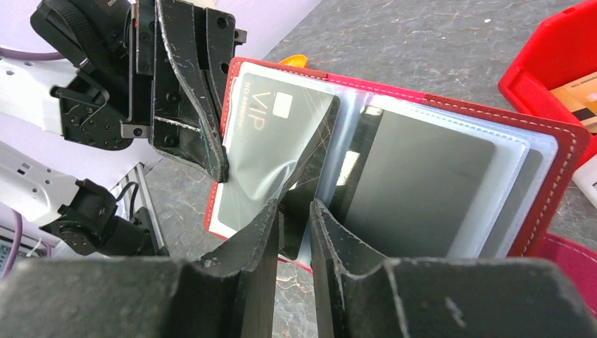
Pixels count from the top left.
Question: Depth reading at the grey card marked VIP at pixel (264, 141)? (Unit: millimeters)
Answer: 153 mm

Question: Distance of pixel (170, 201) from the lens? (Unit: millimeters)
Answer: 574 mm

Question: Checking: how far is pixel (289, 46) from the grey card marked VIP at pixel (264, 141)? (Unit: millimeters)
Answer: 611 mm

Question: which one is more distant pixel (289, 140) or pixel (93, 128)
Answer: pixel (93, 128)

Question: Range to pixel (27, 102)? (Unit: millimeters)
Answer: 279 mm

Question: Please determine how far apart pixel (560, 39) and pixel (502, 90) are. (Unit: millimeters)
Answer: 56 mm

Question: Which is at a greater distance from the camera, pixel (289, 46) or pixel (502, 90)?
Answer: pixel (289, 46)

